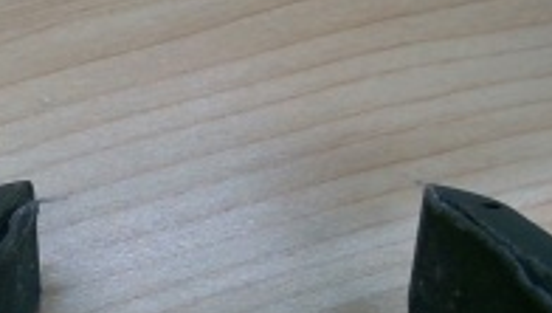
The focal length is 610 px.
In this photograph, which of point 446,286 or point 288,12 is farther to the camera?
point 288,12

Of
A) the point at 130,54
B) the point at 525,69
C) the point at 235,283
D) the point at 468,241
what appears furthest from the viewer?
the point at 525,69

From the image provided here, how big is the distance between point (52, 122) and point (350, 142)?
0.204 feet

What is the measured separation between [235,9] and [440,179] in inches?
2.37

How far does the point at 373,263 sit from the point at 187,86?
5.3cm

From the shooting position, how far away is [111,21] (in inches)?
5.40

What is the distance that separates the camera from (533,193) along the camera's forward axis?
0.14m

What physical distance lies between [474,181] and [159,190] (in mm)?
66

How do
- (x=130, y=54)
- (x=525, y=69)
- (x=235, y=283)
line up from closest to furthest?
(x=235, y=283)
(x=130, y=54)
(x=525, y=69)

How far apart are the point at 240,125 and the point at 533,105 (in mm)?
68

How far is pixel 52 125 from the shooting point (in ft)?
0.39

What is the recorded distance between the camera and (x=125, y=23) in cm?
13.8

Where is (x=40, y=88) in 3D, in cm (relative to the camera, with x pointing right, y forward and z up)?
(-4.9, 12.3, 1.4)

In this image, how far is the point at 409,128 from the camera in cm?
13.9

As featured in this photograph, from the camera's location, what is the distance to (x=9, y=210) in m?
0.08

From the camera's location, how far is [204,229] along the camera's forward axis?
115mm

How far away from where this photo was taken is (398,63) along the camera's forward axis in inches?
5.88

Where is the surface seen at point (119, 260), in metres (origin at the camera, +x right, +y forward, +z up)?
(-0.028, 0.107, -0.019)

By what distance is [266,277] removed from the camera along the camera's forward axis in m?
0.11

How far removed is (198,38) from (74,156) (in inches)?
1.65

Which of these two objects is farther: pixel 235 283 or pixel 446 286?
pixel 235 283

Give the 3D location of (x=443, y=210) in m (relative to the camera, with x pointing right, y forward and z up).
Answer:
(0.023, 0.091, -0.008)

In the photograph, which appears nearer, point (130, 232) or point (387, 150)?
point (130, 232)
